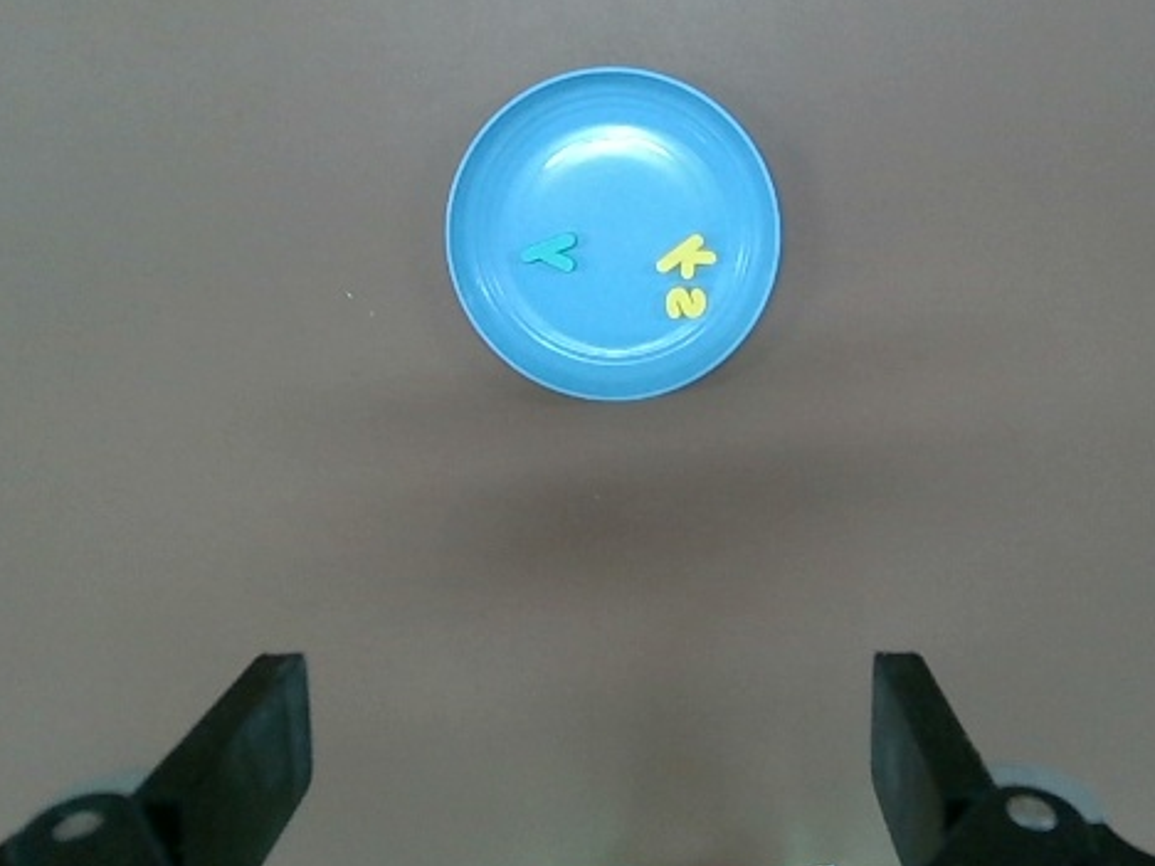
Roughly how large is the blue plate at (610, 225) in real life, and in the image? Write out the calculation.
True span ≈ 19.8 cm
Edges: (613, 67), (613, 398)
Apparent span = 398 - 67 = 331 px
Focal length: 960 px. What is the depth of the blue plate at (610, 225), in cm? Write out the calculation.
Distance from the camera = focal length · true span / apparent span = 960 · 19.8 / 331 = 57.4 cm
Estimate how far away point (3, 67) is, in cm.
56.9
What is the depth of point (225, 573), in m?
0.626
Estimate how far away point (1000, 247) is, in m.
0.594
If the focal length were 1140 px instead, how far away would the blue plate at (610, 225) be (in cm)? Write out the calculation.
Distance from the camera = focal length · true span / apparent span = 1140 · 19.8 / 331 = 68.2 cm
